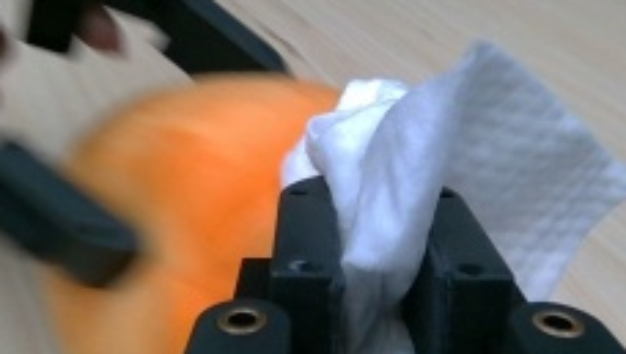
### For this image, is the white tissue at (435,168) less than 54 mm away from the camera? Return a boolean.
False

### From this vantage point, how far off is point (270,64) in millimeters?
Roughly 168 mm.

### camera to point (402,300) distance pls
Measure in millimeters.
Roughly 86 mm.

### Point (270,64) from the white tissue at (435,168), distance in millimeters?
Roughly 94 mm.

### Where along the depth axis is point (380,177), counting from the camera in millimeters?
Roughly 86 mm.

